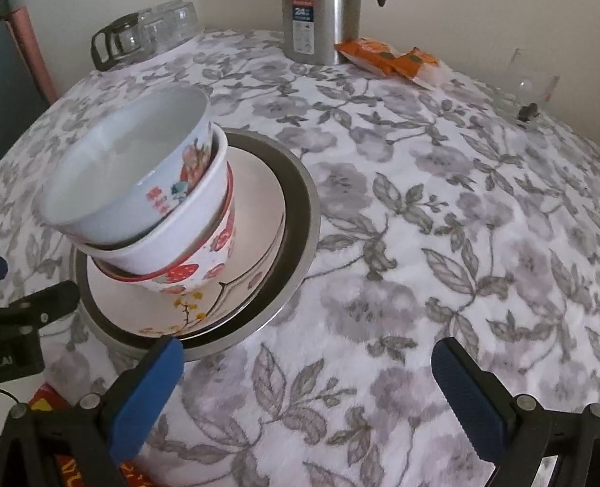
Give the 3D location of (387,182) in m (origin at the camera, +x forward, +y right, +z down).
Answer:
(0.290, 0.089, -0.062)

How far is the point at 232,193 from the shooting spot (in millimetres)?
179

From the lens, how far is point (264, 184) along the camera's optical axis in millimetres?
238

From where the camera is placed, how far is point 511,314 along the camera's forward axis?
0.21 meters

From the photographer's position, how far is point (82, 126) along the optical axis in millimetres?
388

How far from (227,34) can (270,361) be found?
0.67 metres

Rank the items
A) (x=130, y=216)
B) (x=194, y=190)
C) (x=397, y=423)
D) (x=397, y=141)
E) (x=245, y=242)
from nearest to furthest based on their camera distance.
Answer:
(x=130, y=216)
(x=194, y=190)
(x=397, y=423)
(x=245, y=242)
(x=397, y=141)

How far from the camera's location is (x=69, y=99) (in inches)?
18.34

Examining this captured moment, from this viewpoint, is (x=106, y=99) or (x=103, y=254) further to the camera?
(x=106, y=99)

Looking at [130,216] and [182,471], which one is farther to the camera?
[182,471]

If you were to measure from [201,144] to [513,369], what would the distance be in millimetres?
278

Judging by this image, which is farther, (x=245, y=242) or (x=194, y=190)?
(x=245, y=242)

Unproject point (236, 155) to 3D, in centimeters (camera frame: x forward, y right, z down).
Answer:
(25.5, -5.7, -7.8)

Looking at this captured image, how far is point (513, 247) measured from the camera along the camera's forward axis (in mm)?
246

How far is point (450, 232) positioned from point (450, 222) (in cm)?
1.2

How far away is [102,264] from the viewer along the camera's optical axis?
0.15m

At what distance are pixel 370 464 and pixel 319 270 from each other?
158 millimetres

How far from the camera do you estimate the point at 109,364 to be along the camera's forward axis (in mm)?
202

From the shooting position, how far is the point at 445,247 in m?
0.25

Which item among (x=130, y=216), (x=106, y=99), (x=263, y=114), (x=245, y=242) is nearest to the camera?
(x=130, y=216)

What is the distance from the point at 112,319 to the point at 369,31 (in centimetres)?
63.4

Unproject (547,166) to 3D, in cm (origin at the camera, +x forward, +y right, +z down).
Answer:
(30.8, 35.2, -11.3)
